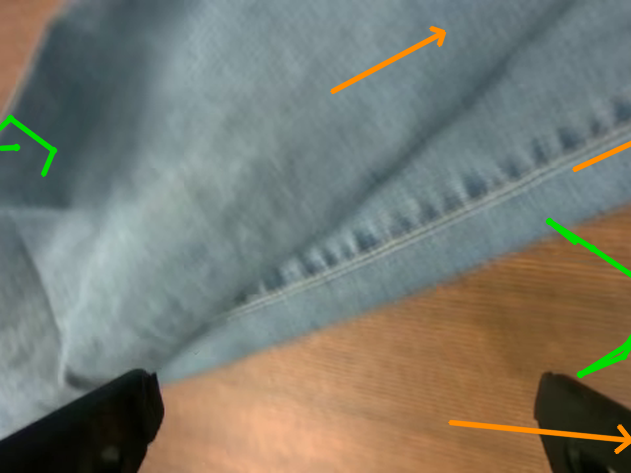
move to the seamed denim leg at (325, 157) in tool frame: 1 centimeter left, 3 centimeters up and 9 centimeters forward
